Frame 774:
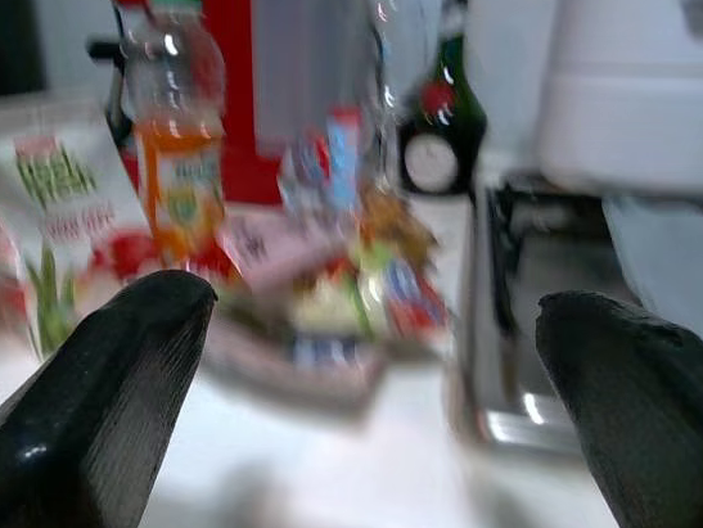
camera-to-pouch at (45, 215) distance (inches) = 9.4
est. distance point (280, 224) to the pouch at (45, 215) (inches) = 4.6
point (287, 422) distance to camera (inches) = 8.1
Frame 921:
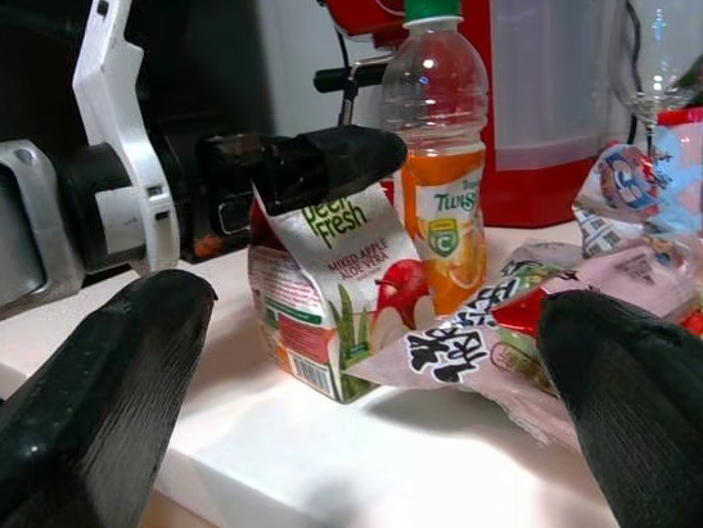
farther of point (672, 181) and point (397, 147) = point (397, 147)
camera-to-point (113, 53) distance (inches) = 6.7
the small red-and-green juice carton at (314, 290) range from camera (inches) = 8.9
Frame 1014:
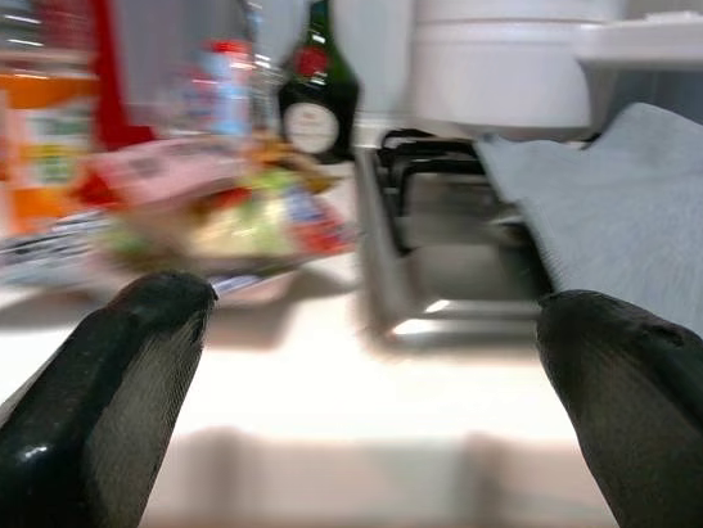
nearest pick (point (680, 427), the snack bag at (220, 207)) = point (680, 427)
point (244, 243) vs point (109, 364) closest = point (109, 364)
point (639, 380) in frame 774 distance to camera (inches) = 2.8
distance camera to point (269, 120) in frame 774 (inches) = 18.7
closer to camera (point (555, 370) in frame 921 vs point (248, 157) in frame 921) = point (555, 370) in frame 921
